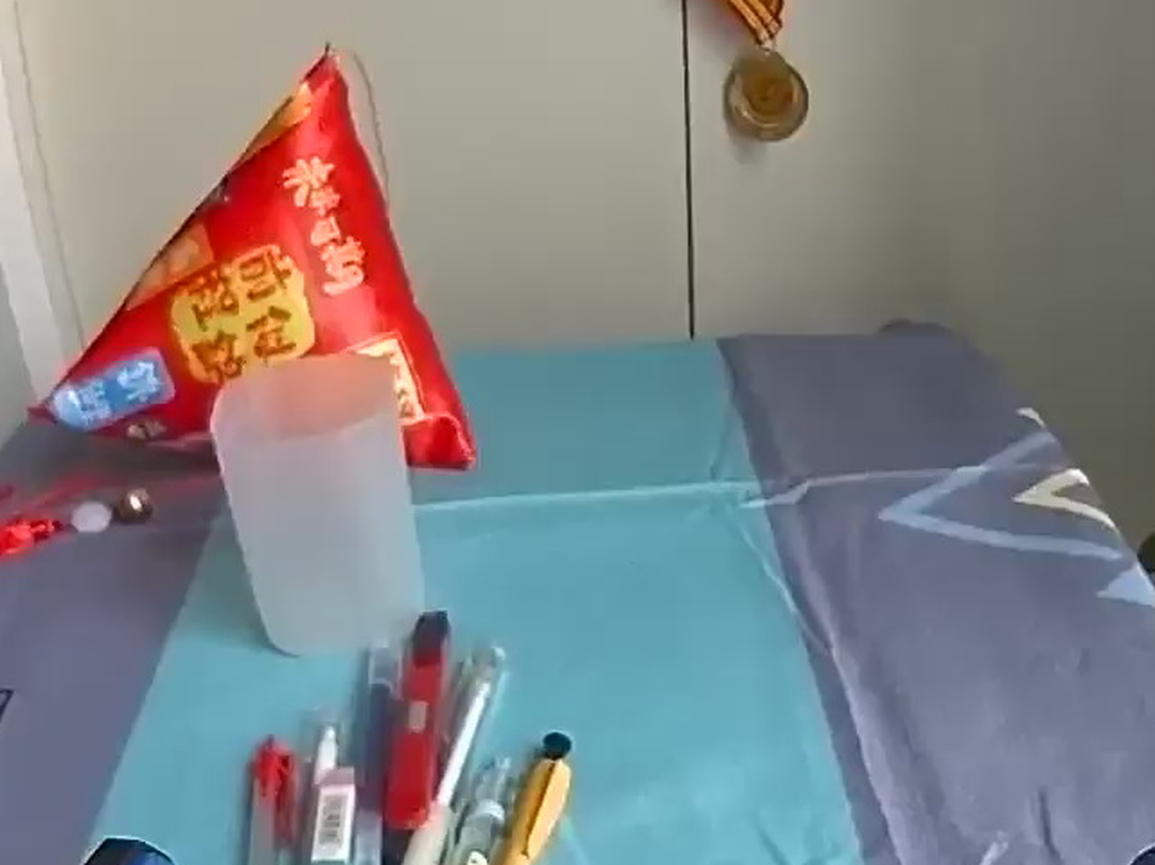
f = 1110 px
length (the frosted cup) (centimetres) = 11.3
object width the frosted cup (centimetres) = 6.6
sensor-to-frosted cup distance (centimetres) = 38.7
